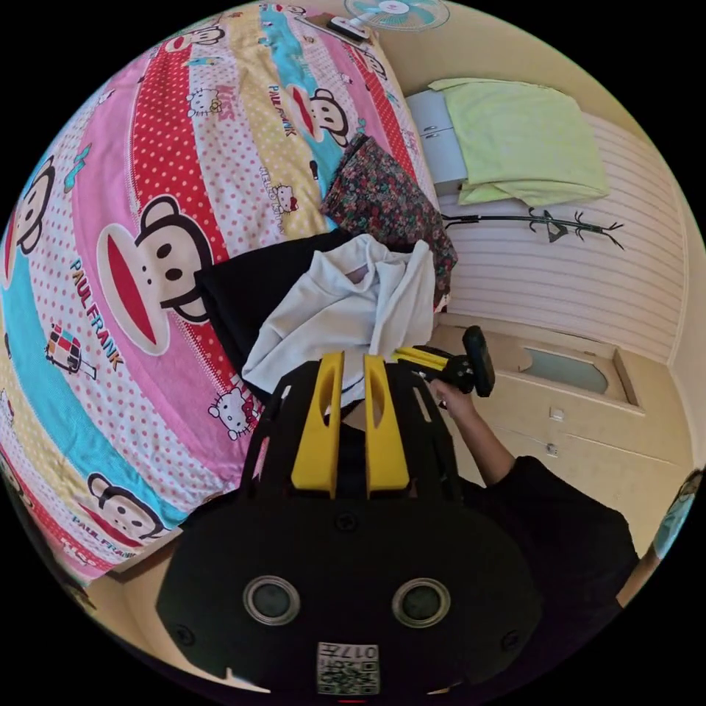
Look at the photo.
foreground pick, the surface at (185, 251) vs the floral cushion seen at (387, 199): the surface at (185, 251)
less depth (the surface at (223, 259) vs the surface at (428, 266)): the surface at (223, 259)
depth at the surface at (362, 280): 483 mm
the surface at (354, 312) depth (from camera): 481 mm
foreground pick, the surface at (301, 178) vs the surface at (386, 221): the surface at (301, 178)
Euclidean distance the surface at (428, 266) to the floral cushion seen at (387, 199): 250 mm
